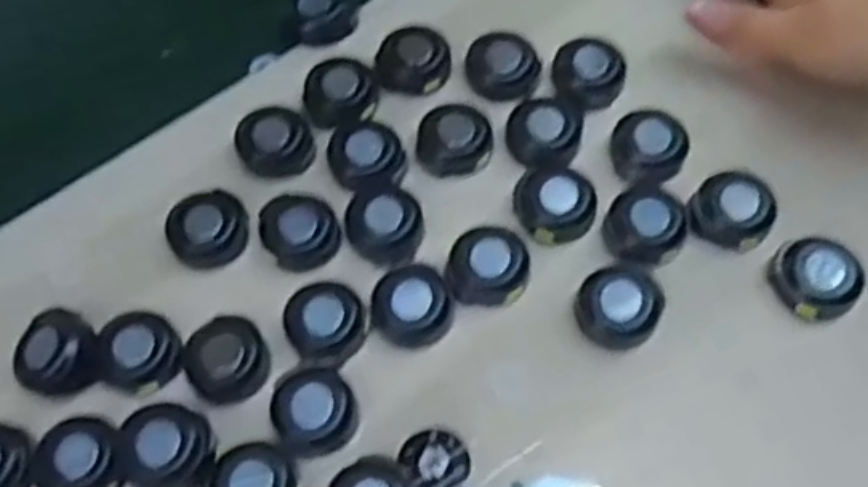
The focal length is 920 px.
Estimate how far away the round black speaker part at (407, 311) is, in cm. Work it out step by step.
Edges: (413, 264), (413, 348)
Actual span ≈ 3.0 cm
Apparent span = 348 − 264 = 84 px
Distance from the camera = focal length × actual span ÷ apparent span = 920 × 3.0 ÷ 84 = 32.9 cm
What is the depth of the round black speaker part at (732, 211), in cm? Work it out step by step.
Edges: (688, 210), (777, 210)
Actual span ≈ 3.3 cm
Apparent span = 777 − 688 = 89 px
Distance from the camera = focal length × actual span ÷ apparent span = 920 × 3.3 ÷ 89 = 34.1 cm
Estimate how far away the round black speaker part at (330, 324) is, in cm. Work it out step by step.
Edges: (283, 324), (366, 324)
Actual span ≈ 3.0 cm
Apparent span = 366 − 283 = 83 px
Distance from the camera = focal length × actual span ÷ apparent span = 920 × 3.0 ÷ 83 = 33.3 cm
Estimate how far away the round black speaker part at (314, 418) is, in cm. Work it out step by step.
Edges: (314, 368), (314, 456)
Actual span ≈ 3.0 cm
Apparent span = 456 − 368 = 88 px
Distance from the camera = focal length × actual span ÷ apparent span = 920 × 3.0 ÷ 88 = 31.4 cm
